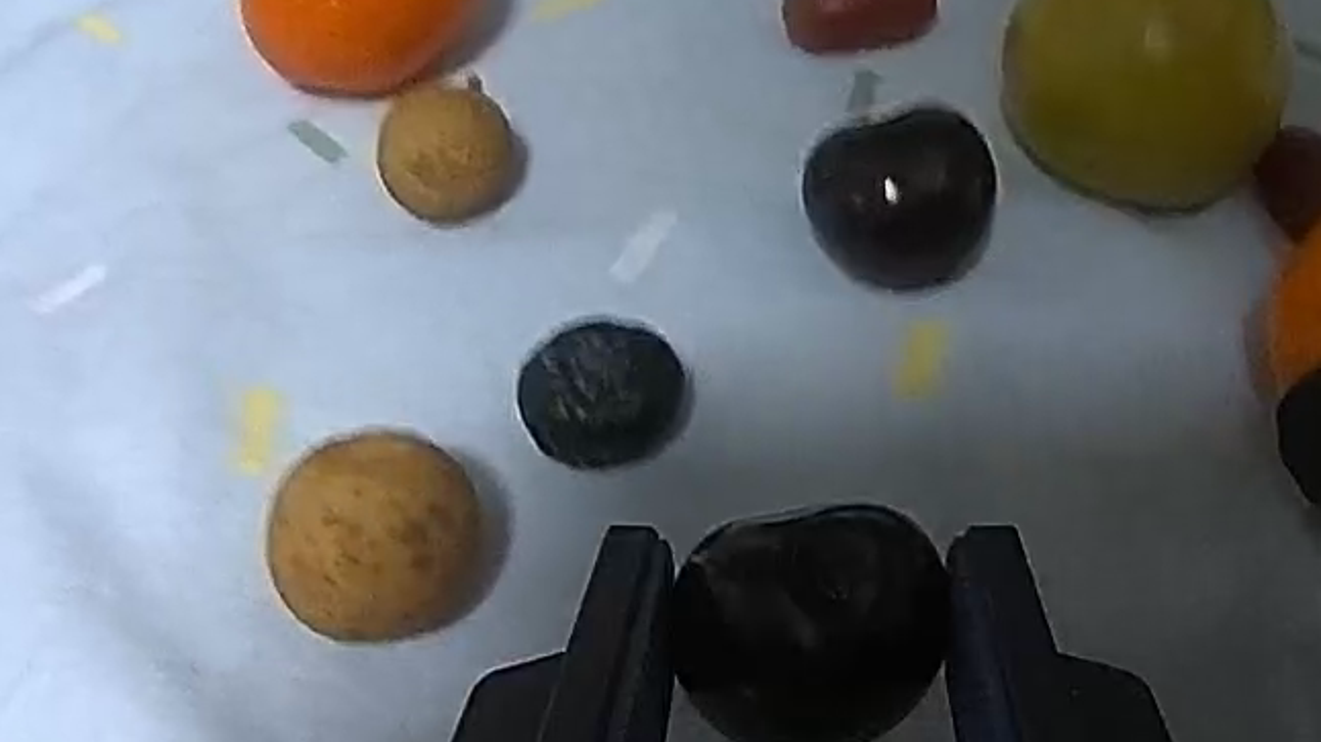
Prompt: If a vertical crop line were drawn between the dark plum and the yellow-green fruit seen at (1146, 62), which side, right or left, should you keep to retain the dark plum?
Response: left

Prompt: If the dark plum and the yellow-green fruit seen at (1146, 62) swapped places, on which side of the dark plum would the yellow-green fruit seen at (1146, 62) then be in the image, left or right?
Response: left

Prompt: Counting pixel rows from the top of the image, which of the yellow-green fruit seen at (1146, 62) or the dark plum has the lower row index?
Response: the yellow-green fruit

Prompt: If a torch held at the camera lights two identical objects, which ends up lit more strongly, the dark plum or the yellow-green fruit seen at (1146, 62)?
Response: the dark plum

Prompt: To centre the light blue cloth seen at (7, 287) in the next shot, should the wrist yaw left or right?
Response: left

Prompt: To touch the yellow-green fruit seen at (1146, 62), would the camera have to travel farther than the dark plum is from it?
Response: yes

